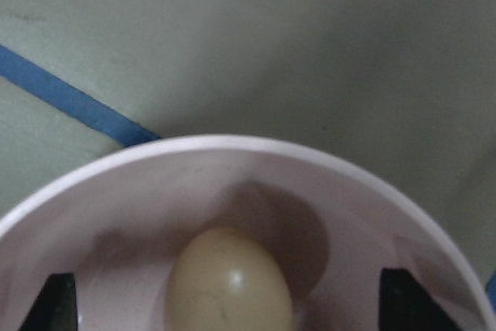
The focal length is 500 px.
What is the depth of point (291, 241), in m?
0.176
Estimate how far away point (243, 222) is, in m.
0.177
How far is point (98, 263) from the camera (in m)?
0.175
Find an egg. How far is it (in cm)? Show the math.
Pixel: (229, 313)
Opposite edges: (165, 294), (289, 294)
Size in the image = 289 - 165 = 124 px
Actual size: about 4.0 cm
Depth = focal length * actual size / size in the image = 500 * 4.0 / 124 = 16.1 cm
